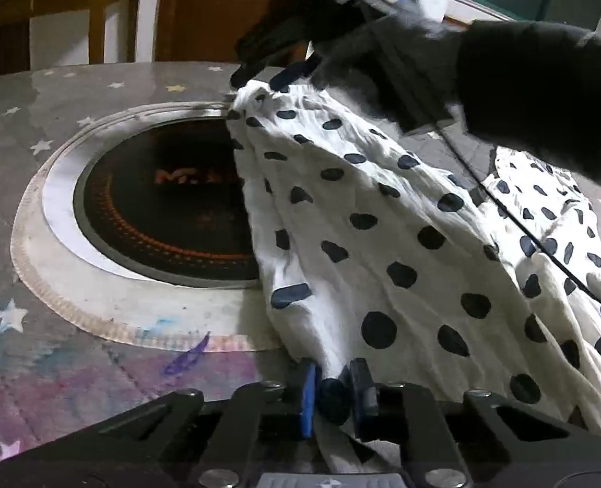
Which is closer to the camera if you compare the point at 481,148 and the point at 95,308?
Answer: The point at 95,308
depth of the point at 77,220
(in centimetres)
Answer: Around 22.8 centimeters
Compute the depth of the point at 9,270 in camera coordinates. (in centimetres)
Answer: Around 18.1 centimeters
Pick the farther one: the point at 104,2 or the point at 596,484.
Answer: The point at 104,2
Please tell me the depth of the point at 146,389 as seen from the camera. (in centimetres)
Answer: Around 14.9 centimeters
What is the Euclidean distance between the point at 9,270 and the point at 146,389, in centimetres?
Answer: Around 12.1 centimeters
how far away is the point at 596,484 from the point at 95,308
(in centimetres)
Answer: Around 20.5 centimeters
